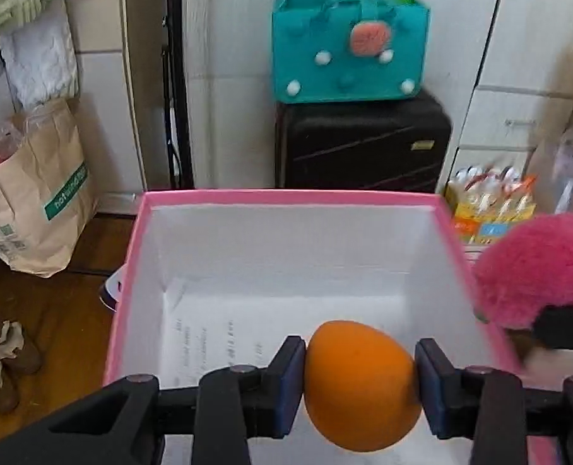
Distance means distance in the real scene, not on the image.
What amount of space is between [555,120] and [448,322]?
1.16 metres

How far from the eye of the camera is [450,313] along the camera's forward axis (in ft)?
0.98

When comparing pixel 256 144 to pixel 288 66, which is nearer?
pixel 288 66

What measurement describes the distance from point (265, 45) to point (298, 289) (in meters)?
0.78

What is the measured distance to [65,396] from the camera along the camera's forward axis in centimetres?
99.5

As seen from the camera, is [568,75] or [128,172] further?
[128,172]

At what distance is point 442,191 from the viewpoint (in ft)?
4.38

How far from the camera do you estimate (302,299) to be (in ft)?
1.25

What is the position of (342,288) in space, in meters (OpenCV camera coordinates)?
(0.045, 0.046, 0.378)

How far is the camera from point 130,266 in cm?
26.3

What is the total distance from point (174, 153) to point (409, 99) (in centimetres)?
63.3

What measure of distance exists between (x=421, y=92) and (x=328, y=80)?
246 millimetres

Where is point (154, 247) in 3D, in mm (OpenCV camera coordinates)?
(-94, 11, 327)

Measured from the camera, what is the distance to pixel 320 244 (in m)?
0.34

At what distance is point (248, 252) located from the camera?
13.62 inches

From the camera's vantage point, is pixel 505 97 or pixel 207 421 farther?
pixel 505 97

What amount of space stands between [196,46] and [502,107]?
80.4cm

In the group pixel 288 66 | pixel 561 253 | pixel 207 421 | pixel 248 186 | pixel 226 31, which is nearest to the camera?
pixel 207 421

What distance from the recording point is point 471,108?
1143 mm

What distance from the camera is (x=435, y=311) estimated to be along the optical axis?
32.3 cm

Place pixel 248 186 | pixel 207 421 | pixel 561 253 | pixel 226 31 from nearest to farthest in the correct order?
pixel 207 421 → pixel 561 253 → pixel 226 31 → pixel 248 186

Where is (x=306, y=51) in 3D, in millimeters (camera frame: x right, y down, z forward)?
(30, -332, 824)

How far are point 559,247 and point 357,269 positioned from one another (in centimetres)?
22.0
